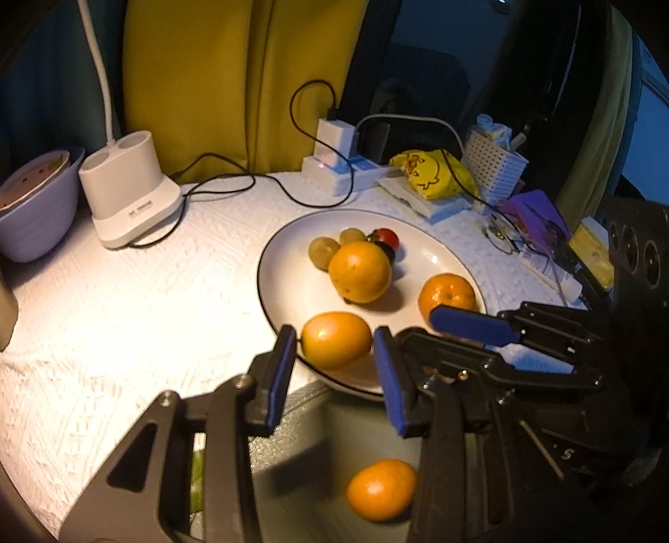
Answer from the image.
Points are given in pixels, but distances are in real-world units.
Between the point at (207,133) and the point at (321,351), the distance is 27.7 centimeters.
The camera is separated from the point at (207,133) by 24.5 centimeters.
In the real scene, the point at (486,86) and the point at (155,305) are separated by 82.2 centimeters, point to point.
The distance from the camera to the point at (345,195) comes out to 31.2 centimeters.
